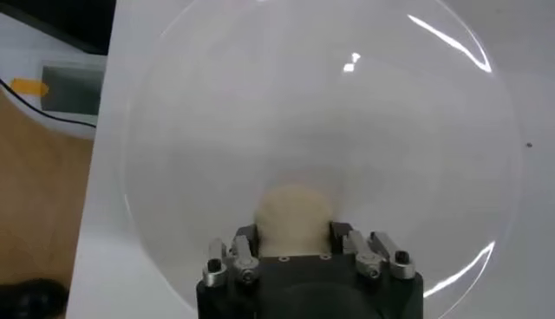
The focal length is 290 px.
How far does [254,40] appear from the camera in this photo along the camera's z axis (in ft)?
0.791

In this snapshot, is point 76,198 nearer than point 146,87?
No

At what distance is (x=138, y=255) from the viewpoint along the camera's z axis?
23.1cm

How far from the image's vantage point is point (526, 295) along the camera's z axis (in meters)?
0.241

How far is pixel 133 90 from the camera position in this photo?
0.243 metres

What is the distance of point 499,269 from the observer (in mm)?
239

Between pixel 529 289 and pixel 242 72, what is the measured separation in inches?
12.05

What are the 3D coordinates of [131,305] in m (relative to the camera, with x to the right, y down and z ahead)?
(-0.119, 0.113, 0.227)

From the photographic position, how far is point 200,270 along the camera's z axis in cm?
23.0

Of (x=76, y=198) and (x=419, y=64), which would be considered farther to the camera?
(x=76, y=198)

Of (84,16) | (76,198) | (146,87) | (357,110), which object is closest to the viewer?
(146,87)

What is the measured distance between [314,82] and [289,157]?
0.225 feet

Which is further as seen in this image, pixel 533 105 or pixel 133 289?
pixel 533 105

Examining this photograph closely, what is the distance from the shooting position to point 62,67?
2.416 feet

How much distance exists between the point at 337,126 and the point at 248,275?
151 mm

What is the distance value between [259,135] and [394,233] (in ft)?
0.463

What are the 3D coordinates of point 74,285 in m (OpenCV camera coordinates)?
(-0.164, 0.096, 0.225)

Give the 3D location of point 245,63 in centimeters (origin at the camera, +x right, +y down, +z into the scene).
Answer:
(-2.9, -8.6, 24.1)

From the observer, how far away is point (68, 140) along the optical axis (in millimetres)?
955

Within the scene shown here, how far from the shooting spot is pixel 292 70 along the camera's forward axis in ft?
0.812

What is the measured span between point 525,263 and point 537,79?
0.553 feet

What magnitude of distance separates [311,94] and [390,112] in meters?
0.071

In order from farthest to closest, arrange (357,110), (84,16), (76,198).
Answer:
(76,198) → (84,16) → (357,110)
